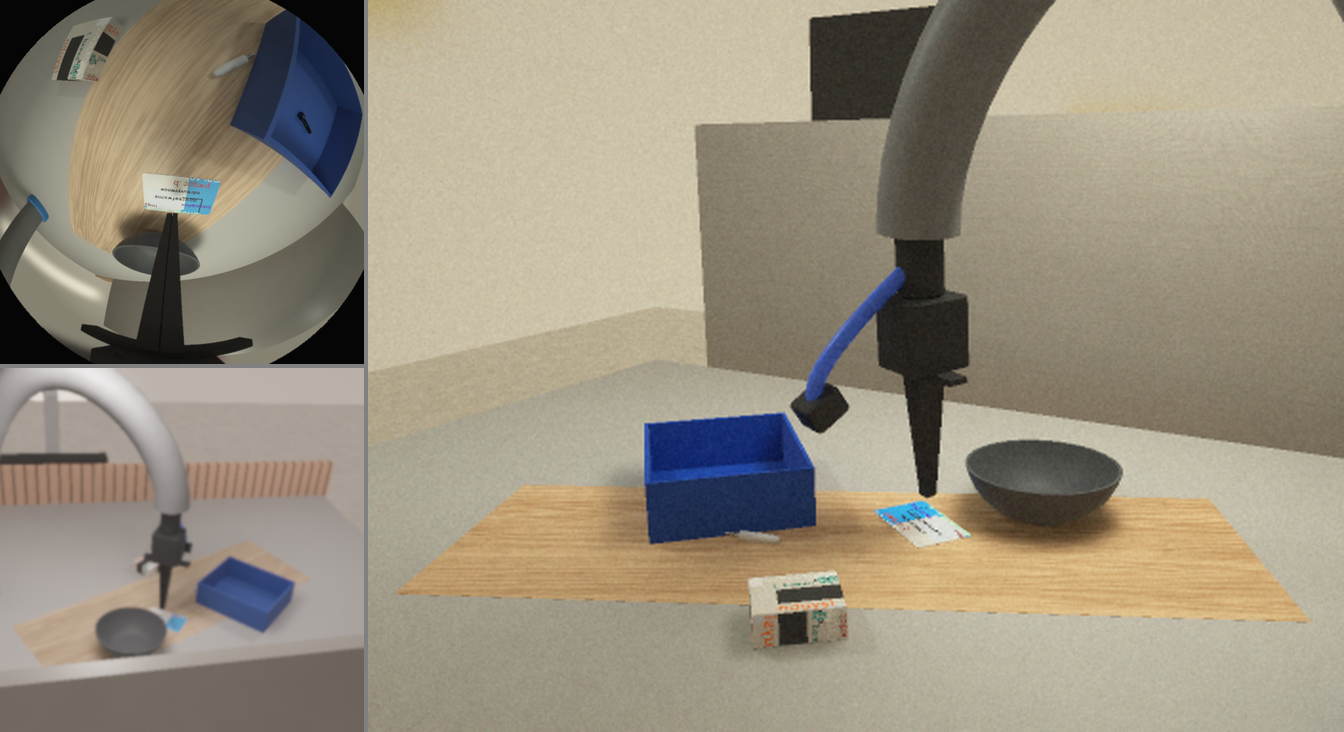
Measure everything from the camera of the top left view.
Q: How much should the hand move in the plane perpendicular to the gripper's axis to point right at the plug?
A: 5.0 cm to the right, 14.2 cm up
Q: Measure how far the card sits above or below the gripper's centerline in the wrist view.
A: 0.8 cm up
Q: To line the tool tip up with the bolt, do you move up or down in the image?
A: up
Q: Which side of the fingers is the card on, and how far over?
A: 0.6 cm to the right
